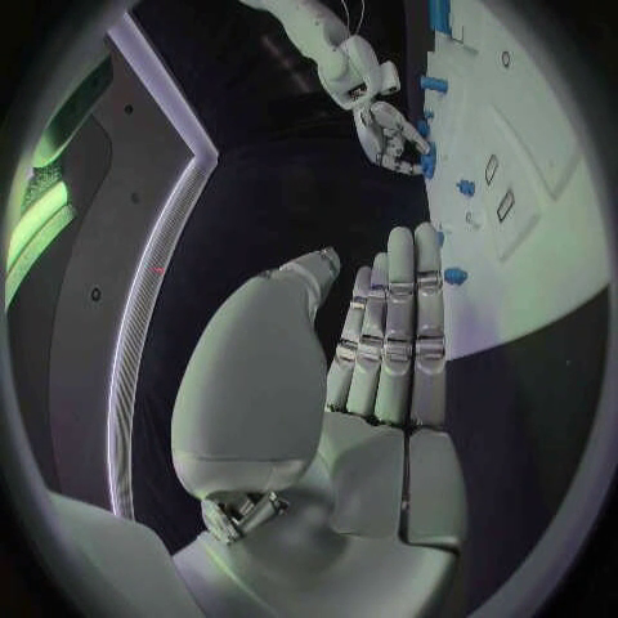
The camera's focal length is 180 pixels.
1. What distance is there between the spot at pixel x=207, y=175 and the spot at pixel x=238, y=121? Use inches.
19.9 inches.
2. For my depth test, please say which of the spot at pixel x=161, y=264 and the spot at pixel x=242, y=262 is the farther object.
The spot at pixel x=161, y=264.
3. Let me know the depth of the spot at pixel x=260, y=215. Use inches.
35.9 inches.
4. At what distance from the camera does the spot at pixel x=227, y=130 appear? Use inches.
47.6 inches.
